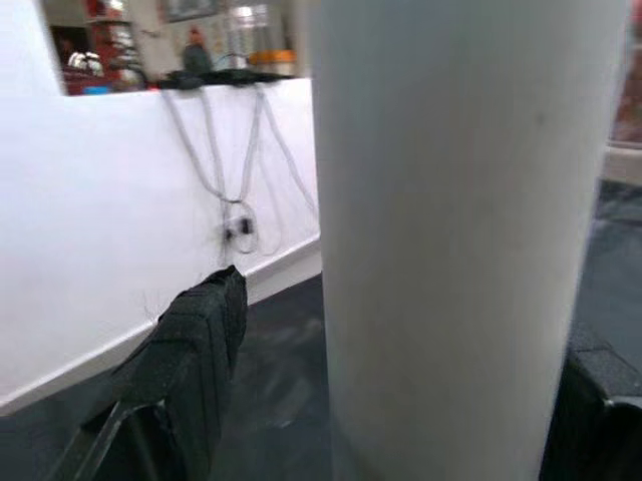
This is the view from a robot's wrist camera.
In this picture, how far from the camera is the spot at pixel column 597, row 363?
It's 6.6 centimeters away.
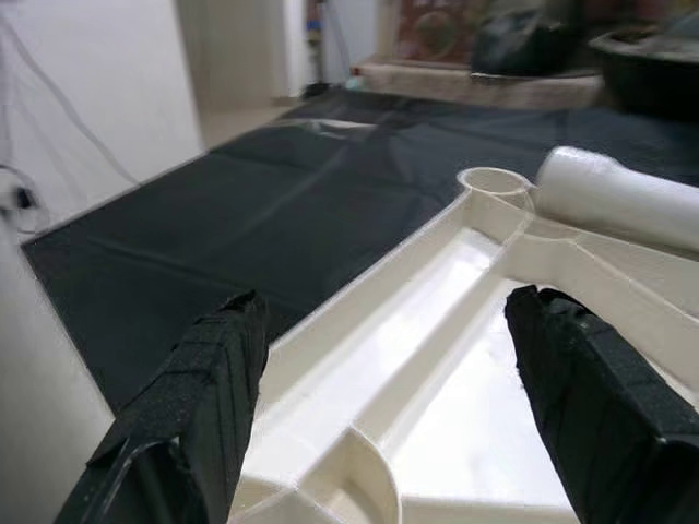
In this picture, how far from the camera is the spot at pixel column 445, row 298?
It's 27.5 centimeters away.
